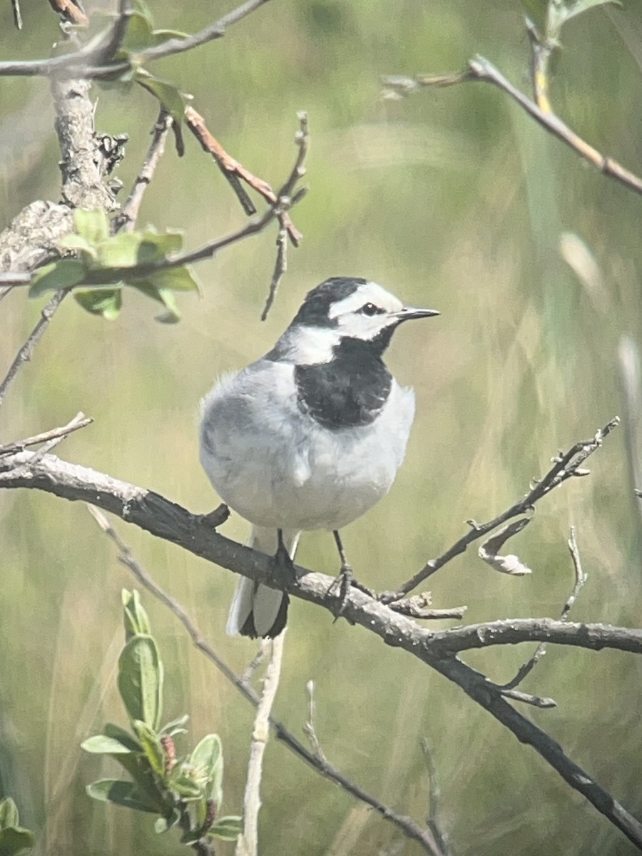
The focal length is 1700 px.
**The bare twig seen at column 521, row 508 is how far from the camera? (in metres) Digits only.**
0.537

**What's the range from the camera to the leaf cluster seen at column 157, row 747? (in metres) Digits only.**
0.501

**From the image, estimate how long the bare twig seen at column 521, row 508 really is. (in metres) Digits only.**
0.093

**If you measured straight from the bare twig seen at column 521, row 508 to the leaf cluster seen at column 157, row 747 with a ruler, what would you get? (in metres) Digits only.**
0.136

